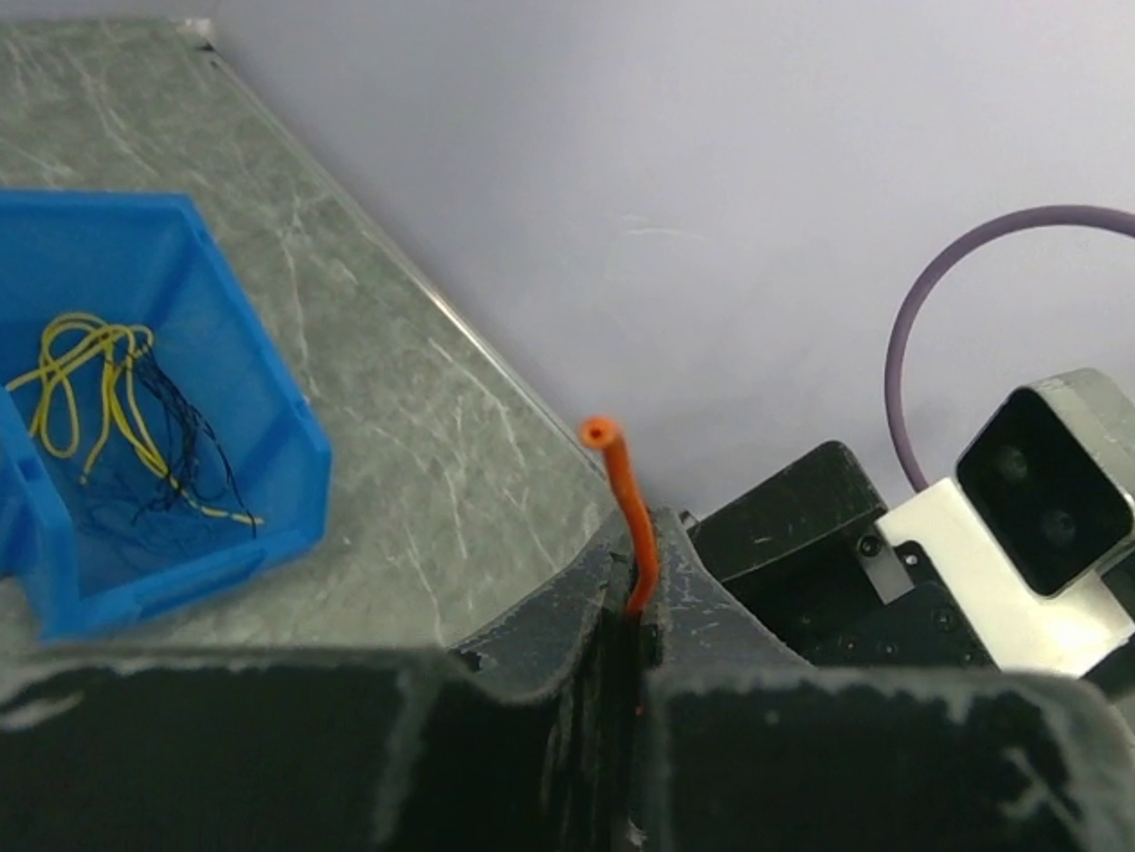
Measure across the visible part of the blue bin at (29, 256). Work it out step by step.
Physical size ≈ 25.1 cm
Edge pixels: (41, 192), (192, 603)
Apparent size = sqrt((192 - 41)^2 + (603 - 192)^2) = 438 px
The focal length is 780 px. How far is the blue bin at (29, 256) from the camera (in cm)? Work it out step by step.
Depth = focal length * physical size / apparent size = 780 * 25.1 / 438 = 44.7 cm
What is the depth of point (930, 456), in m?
0.738
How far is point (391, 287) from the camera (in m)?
0.749
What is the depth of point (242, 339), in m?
0.495
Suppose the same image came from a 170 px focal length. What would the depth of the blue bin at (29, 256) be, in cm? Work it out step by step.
Depth = focal length * physical size / apparent size = 170 * 25.1 / 438 = 9.7 cm
